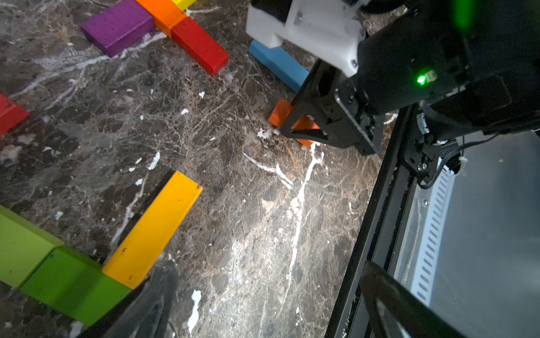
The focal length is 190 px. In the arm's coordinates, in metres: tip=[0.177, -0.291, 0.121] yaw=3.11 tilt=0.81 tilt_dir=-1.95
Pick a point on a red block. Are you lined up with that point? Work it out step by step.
Red block: pixel (188, 34)
Going straight down, the gripper lands at: (229, 246)
Gap right in the picture ≈ -0.060 m
Gap up in the picture ≈ 0.210 m
Picture right, in the arm's axes = (cos(yaw), sin(yaw)) = (cos(3.11), sin(3.11)) = (-1.000, 0.032)
Picture up, in the arm's axes = (-sin(yaw), cos(yaw)) = (-0.032, -1.000)
Move = gap right × picture right + gap up × picture up = -0.060 × (-1.000, 0.032) + 0.210 × (-0.032, -1.000) = (0.053, -0.212) m
Goal = tip + move = (0.177, -0.291) + (0.053, -0.212) = (0.230, -0.503) m
Length of the move = √(0.053² + (-0.212)²) = 0.219 m
Lined up (within 0.02 m)? 0.219 ≥ 0.02, so no
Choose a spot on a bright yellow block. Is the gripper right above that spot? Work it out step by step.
Bright yellow block: pixel (128, 266)
Going straight down, the gripper lands at: (229, 246)
Gap right in the picture ≈ -0.083 m
Gap up in the picture ≈ -0.010 m
Picture right, in the arm's axes = (cos(yaw), sin(yaw)) = (cos(3.11), sin(3.11)) = (-1.000, 0.032)
Picture up, in the arm's axes = (-sin(yaw), cos(yaw)) = (-0.032, -1.000)
Move = gap right × picture right + gap up × picture up = -0.083 × (-1.000, 0.032) + (-0.010) × (-0.032, -1.000) = (0.083, 0.007) m
Goal = tip + move = (0.177, -0.291) + (0.083, 0.007) = (0.260, -0.284) m
Length of the move = √(0.083² + 0.007²) = 0.083 m
Lined up (within 0.02 m)? 0.083 ≥ 0.02, so no
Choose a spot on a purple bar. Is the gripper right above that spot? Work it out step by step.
Purple bar: pixel (121, 25)
Going straight down, the gripper lands at: (229, 246)
Gap right in the picture ≈ -0.121 m
Gap up in the picture ≈ 0.199 m
Picture right, in the arm's axes = (cos(yaw), sin(yaw)) = (cos(3.11), sin(3.11)) = (-1.000, 0.032)
Picture up, in the arm's axes = (-sin(yaw), cos(yaw)) = (-0.032, -1.000)
Move = gap right × picture right + gap up × picture up = -0.121 × (-1.000, 0.032) + 0.199 × (-0.032, -1.000) = (0.115, -0.203) m
Goal = tip + move = (0.177, -0.291) + (0.115, -0.203) = (0.292, -0.494) m
Length of the move = √(0.115² + (-0.203)²) = 0.233 m
Lined up (within 0.02 m)? 0.233 ≥ 0.02, so no
